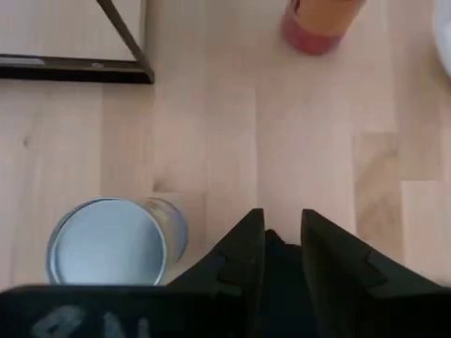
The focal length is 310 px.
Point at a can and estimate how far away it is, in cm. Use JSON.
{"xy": [318, 19], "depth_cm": 24.6}
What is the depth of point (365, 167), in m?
0.296
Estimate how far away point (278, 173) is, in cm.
28.8
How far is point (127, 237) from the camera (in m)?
0.181
